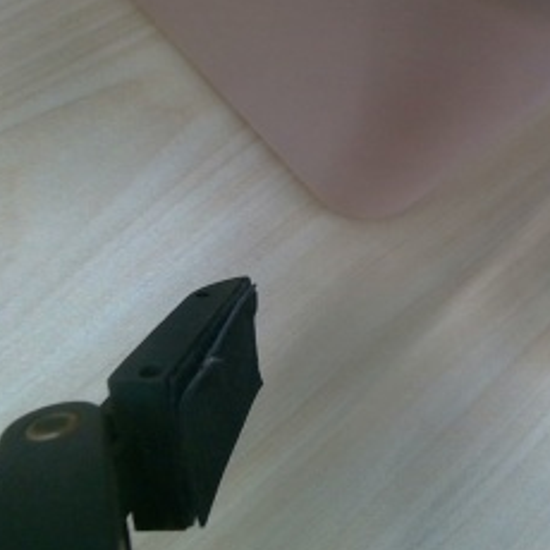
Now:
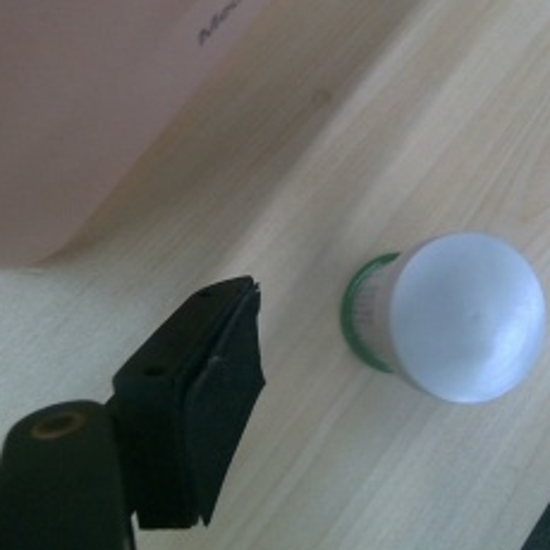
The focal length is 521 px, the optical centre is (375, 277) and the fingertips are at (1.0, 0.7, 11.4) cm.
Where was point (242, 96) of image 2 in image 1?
[530, 122]
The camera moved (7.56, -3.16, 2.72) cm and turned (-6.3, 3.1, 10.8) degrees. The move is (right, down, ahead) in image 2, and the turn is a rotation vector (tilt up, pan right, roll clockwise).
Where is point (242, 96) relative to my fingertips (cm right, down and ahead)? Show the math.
Match in image 1: (530, 122)
Lens distortion: small
Corrected for the turn = (530, 122) rotated by (6.3, -3.1, -10.8) degrees = (468, 35)
Shift in x = 468 - 242 = 226 px
Pixels from centre = 468 - 375 = 93 px
Depth = (focal length * move right - pixels from centre * move ahead) / shift = (521 * 7.56 - 93 * 2.72) / 226 = (3938.76 - 252.96) / 226 = 3685.8 / 226 = 16.3 cm
Right of the camera = (x - centre x) * depth / focal length = (242 - 375) * 16.3 / 521 = -4.2 cm
Down from the camera = (y - centre y) * depth / focal length = (96 - 277) * 16.3 / 521 = -5.7 cm
From the fingertips = (right, down, depth) - fingertips = (-4.2, -5.7, 16.3) - (1.0, 0.7, 11.4) = (-5.2, -6.4, 4.9) cm
Between the fingers? no
